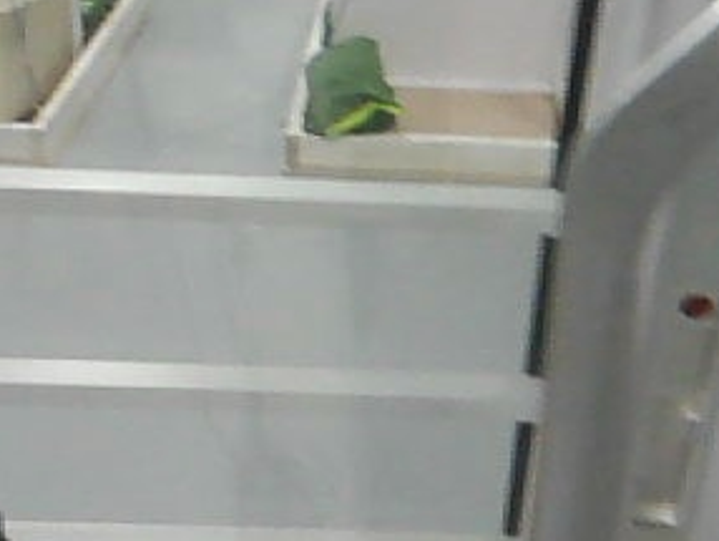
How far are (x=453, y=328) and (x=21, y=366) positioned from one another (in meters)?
0.137

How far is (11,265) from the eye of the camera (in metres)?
0.379

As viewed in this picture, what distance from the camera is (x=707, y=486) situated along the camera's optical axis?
0.394 metres

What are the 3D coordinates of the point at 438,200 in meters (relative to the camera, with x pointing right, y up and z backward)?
(0.024, 0.021, -0.371)

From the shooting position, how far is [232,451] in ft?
1.341

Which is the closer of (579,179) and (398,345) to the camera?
(579,179)

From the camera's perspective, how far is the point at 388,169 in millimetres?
383

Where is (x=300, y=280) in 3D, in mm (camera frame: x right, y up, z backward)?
(-18, -3, -378)

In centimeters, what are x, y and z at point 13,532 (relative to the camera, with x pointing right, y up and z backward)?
(-11.6, -8.8, -42.1)

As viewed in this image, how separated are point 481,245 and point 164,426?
12.0 cm

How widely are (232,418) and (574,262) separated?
146mm

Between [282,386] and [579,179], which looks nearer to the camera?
[579,179]

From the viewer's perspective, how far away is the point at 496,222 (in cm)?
36.5

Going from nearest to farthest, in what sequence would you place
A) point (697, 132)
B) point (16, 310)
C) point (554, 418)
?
point (697, 132)
point (554, 418)
point (16, 310)

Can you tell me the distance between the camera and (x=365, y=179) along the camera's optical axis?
38.2cm

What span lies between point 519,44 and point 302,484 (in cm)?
16.0

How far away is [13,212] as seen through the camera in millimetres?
372

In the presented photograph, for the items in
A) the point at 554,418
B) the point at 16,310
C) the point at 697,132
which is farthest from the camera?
the point at 16,310

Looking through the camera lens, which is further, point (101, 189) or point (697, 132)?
point (101, 189)

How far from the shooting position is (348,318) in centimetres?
38.4

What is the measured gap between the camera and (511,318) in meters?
0.383

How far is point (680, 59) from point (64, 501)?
25.4 centimetres

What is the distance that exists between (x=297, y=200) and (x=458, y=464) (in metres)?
0.105
